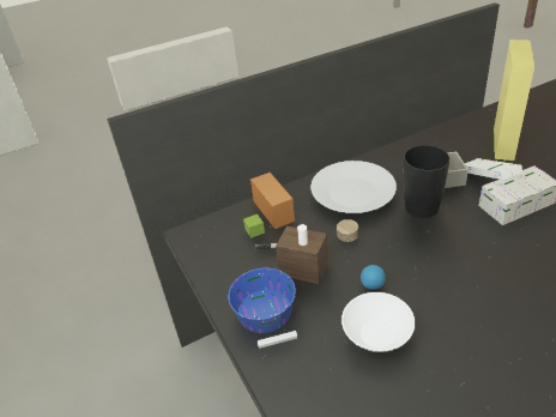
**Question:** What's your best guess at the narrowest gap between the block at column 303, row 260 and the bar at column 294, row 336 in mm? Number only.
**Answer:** 112

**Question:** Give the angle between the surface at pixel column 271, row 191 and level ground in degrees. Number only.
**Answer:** 1

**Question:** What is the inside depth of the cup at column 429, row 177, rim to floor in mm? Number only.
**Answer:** 118

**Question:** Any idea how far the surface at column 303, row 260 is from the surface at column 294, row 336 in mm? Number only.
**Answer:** 133

